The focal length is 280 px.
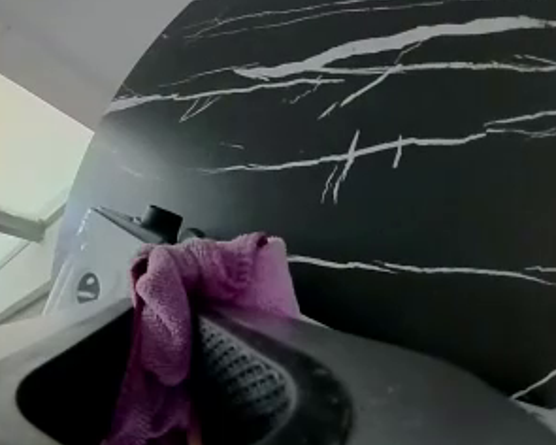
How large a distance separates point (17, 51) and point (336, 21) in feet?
1.933

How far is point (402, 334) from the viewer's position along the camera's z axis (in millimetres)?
183

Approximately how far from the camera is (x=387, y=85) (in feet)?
0.707

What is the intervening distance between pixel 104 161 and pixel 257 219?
0.707 feet

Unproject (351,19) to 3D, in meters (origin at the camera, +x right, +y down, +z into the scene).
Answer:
(0.082, -0.178, 0.236)

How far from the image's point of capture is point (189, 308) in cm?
9.7

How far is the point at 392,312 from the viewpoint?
0.187 m

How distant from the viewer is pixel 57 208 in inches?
48.22

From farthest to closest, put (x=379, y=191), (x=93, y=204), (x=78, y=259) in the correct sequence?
(x=93, y=204)
(x=379, y=191)
(x=78, y=259)

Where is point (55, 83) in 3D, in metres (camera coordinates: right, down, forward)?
(-0.473, -0.302, 0.441)

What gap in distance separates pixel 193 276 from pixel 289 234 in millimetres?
118

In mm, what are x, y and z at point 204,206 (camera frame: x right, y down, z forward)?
(-62, -13, 241)

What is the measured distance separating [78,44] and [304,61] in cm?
50.2

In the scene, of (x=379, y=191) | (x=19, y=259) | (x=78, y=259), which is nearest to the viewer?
(x=78, y=259)

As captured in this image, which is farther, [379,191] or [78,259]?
[379,191]

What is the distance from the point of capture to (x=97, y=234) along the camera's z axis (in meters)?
0.162

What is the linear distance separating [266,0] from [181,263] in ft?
1.033

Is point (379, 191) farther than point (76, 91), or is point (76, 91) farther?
point (76, 91)

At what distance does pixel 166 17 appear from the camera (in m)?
0.477

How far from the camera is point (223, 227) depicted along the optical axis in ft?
0.759

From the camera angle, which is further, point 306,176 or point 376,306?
point 306,176

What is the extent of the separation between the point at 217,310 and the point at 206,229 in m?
0.145

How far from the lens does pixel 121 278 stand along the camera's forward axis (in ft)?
0.484
